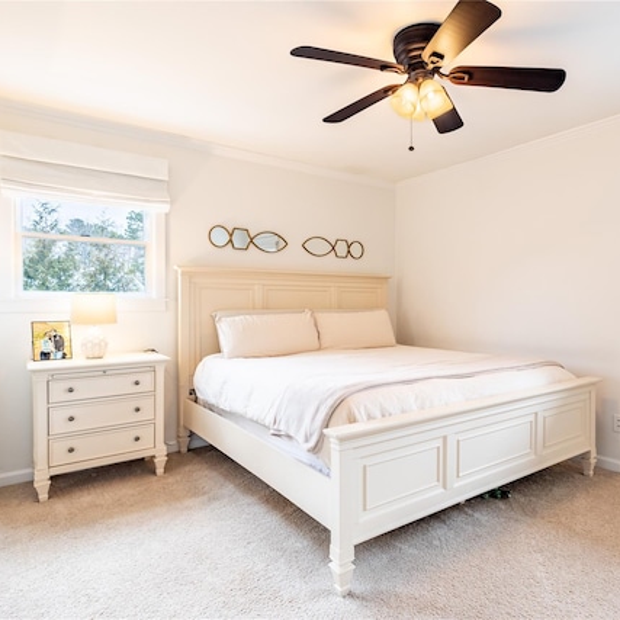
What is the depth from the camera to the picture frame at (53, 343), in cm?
293.6
